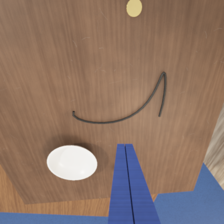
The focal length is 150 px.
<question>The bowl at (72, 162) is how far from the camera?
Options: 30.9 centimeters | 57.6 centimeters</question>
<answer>30.9 centimeters</answer>
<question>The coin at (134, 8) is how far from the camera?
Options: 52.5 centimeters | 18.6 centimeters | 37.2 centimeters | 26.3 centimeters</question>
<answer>18.6 centimeters</answer>
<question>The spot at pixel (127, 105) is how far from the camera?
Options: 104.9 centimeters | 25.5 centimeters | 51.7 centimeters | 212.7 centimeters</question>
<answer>25.5 centimeters</answer>
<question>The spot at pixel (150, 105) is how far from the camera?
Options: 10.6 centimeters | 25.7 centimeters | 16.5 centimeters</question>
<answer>25.7 centimeters</answer>
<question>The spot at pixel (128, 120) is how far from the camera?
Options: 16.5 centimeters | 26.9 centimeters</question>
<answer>26.9 centimeters</answer>
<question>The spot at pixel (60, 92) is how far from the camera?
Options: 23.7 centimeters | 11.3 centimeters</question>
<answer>23.7 centimeters</answer>
